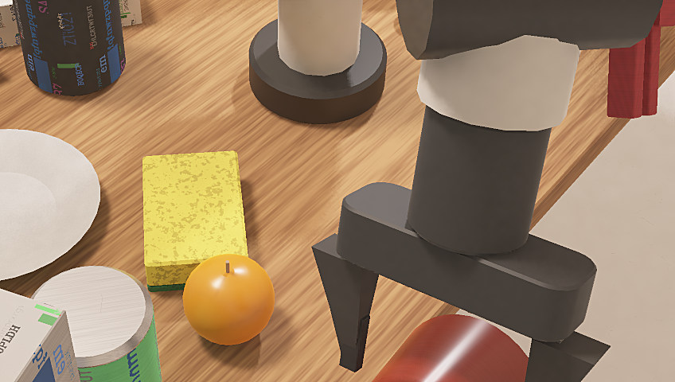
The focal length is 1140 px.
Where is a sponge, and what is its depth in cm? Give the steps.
Location: (189, 214)
Edge pixels: (144, 224), (243, 216)
Size in pixels = √((243 - 144)² + (224 - 216)²) = 99 px
True size ≈ 7.1 cm
Depth = focal length × true size / size in pixels = 1140 × 7.1 / 99 = 81.8 cm
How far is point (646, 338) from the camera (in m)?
1.779
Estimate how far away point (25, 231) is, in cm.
83.4
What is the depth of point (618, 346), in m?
1.765
